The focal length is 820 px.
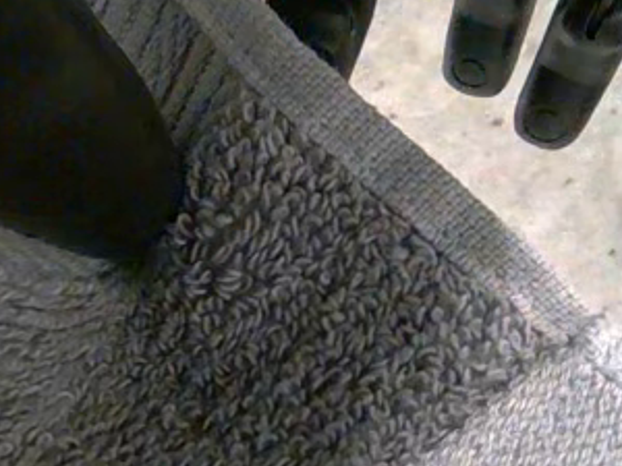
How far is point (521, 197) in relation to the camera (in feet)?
1.553

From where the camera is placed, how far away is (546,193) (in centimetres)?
46.9

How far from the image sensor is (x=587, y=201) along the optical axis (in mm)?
462

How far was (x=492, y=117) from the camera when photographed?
484 millimetres

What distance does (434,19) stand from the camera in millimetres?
502
